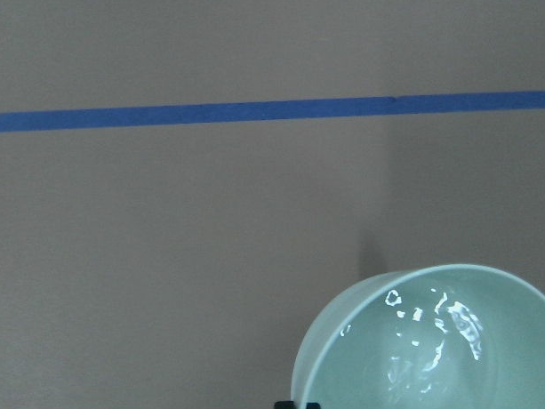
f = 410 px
Point (357, 77) has a depth from the camera of 22 cm.
Straight-line distance, point (316, 105) to point (357, 77): 3 cm.
The camera sees point (222, 156) at a depth of 22 cm.
In this image, the depth of point (20, 39) is roughly 21 cm.
The z-distance from the camera to point (173, 199) is 22 cm.
